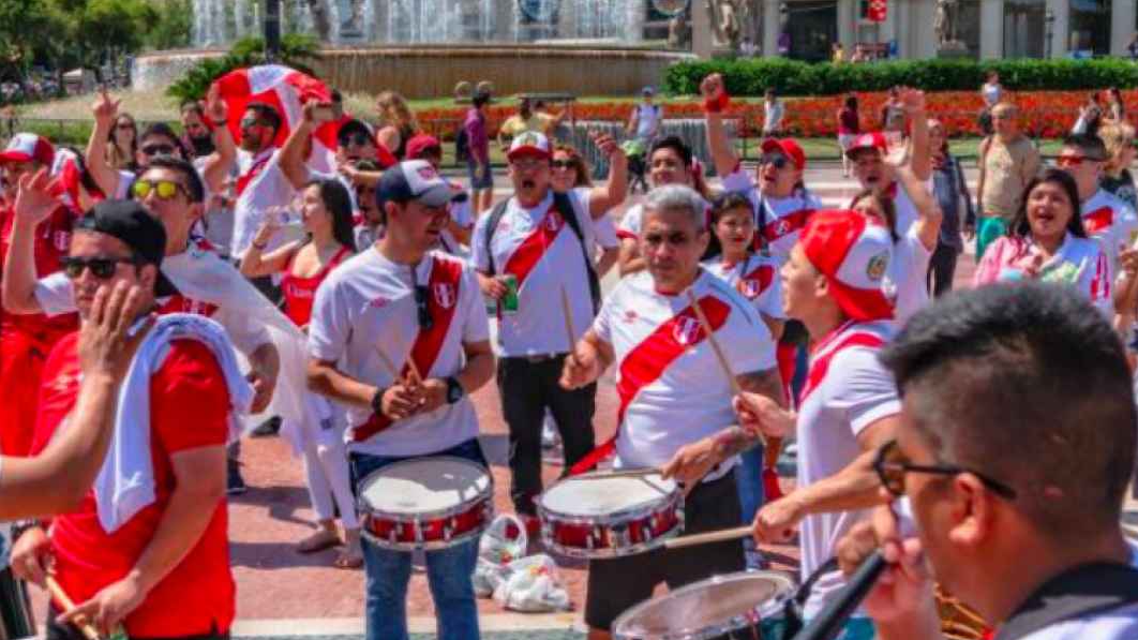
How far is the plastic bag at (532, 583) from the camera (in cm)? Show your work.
Endpoints: (492, 594), (570, 594)
Real size ≈ 33.3 cm
Size in pixels = 570 − 492 = 78 px
Focal length ≈ 1680 px
Distance = focal length × real size / size in pixels = 1680 × 33.3 / 78 = 717.2 cm
